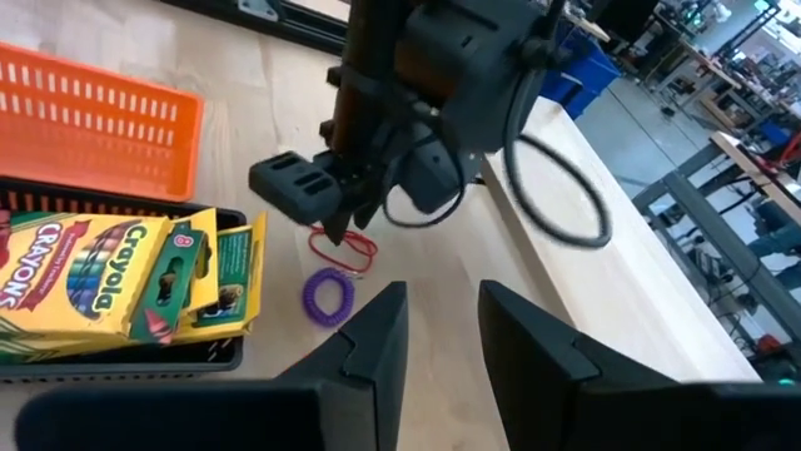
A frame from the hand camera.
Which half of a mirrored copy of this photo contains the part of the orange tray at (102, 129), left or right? right
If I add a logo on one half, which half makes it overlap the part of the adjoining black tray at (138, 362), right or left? left
